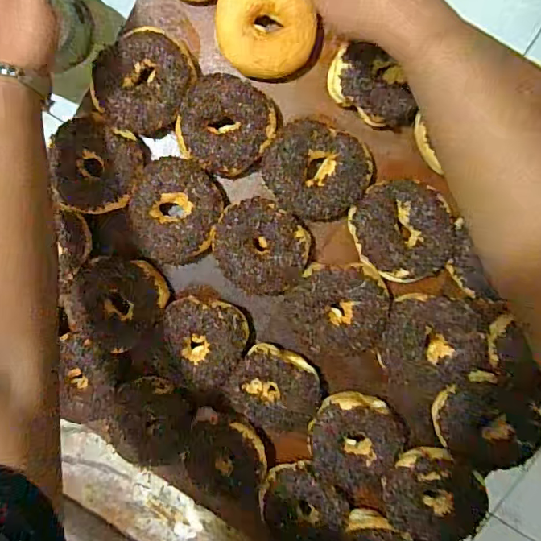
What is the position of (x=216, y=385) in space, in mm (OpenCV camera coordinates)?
(-57, 118, 502)

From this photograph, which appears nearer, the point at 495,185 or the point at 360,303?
the point at 495,185

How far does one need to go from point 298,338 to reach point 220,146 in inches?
8.19

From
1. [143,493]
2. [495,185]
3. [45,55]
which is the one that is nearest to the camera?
[495,185]

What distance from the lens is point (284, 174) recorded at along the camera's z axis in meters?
0.465

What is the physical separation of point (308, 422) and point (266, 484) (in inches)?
3.39

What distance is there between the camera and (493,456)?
0.529 m

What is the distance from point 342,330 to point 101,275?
0.840 ft

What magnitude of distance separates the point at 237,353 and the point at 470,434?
25.6 centimetres

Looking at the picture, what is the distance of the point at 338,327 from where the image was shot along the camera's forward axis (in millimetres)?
495

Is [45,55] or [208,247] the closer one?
[45,55]

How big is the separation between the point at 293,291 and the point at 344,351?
3.19 inches

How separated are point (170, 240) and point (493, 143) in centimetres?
29.3

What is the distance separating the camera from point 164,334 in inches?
19.82

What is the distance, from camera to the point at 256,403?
0.513 metres

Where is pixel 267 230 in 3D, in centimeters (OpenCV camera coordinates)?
(-0.4, -3.9, 47.6)

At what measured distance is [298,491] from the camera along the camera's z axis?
1.757ft

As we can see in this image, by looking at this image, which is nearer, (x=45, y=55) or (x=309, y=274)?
(x=45, y=55)

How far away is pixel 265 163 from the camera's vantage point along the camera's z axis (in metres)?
0.472

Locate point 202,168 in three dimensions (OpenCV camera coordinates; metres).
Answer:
(-0.068, -0.101, 0.473)

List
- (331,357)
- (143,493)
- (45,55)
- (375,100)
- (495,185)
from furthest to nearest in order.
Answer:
1. (143,493)
2. (331,357)
3. (375,100)
4. (45,55)
5. (495,185)

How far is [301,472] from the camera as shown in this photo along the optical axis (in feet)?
1.749

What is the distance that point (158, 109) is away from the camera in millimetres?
467
